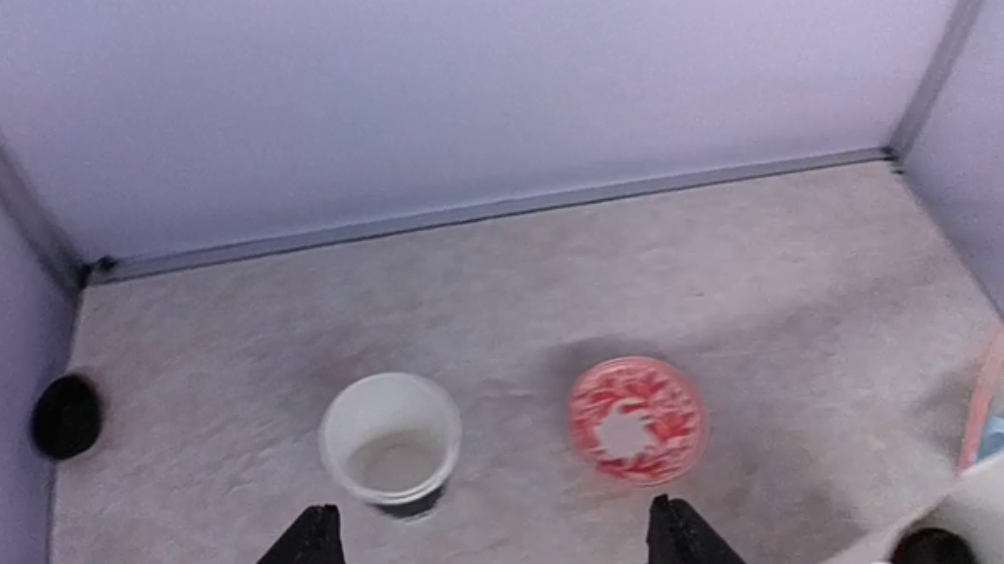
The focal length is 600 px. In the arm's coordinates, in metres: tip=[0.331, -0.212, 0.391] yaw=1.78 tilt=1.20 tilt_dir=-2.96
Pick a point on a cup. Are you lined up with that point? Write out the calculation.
Cup: pixel (391, 430)
Where the gripper would land if lowered vertically: below the image
Offset right in the image ≈ -0.055 m
Offset up in the image ≈ 0.154 m
Image right, in the arm's axes = (cos(yaw), sin(yaw)) = (cos(1.78), sin(1.78)) = (-0.208, 0.978)
Image up, in the arm's axes = (-sin(yaw), cos(yaw)) = (-0.978, -0.208)
Move = offset right × image right + offset up × image up = -0.055 × (-0.208, 0.978) + 0.154 × (-0.978, -0.208) = (-0.139, -0.086) m
Target = tip + move = (0.331, -0.212) + (-0.139, -0.086) = (0.192, -0.298) m
Length of the move = √((-0.139)² + (-0.086)²) = 0.163 m
Lined up (within 0.02 m)? 0.163 ≥ 0.02, so no
